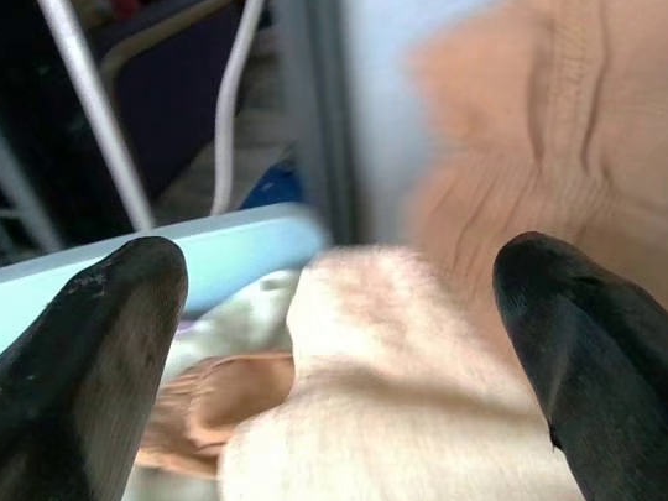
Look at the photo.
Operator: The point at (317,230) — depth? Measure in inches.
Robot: Around 15.6 in.
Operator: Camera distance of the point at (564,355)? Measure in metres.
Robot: Around 0.081 m.
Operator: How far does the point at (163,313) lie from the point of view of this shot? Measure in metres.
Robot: Around 0.089 m.
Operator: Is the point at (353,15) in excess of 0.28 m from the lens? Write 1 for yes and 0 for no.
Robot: 1
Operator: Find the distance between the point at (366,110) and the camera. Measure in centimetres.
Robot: Around 77.9 cm.
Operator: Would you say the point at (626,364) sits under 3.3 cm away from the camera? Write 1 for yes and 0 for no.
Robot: 0
